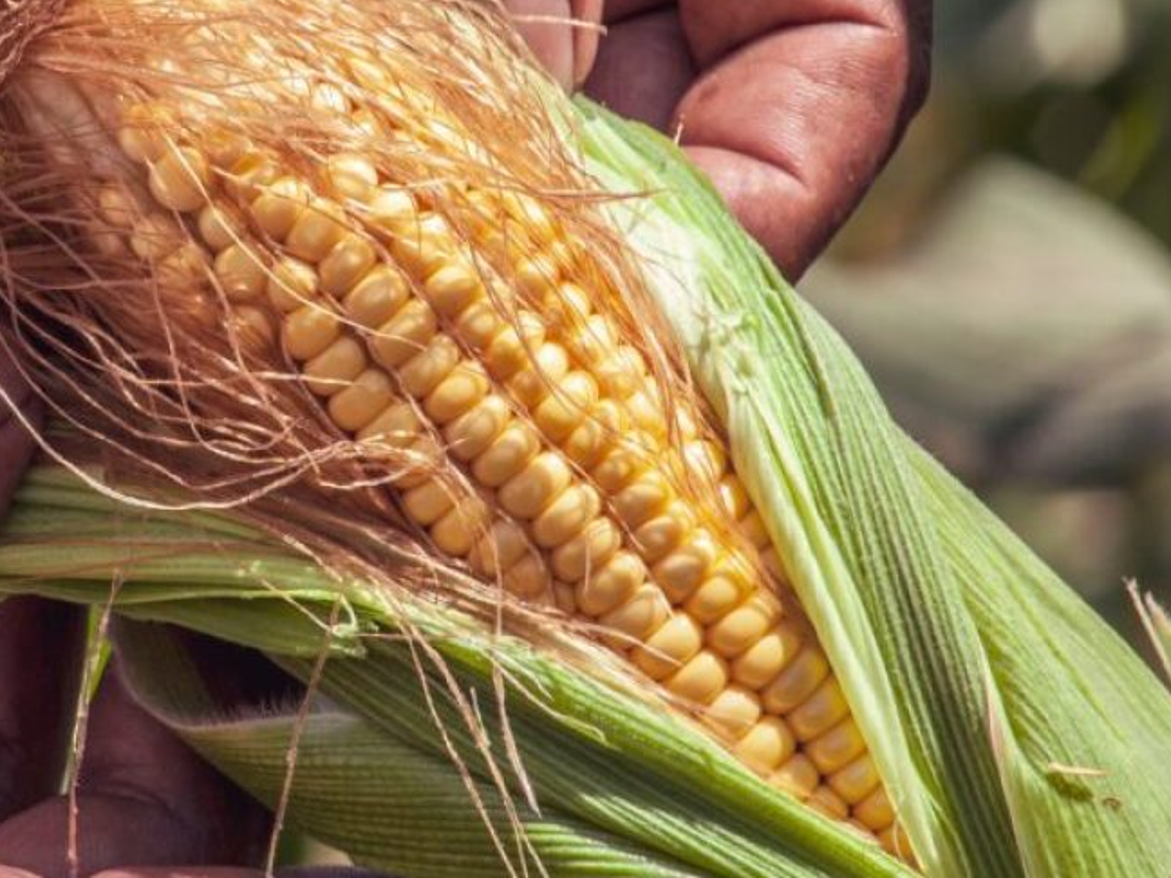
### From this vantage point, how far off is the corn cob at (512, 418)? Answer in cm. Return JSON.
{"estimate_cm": 49.3}

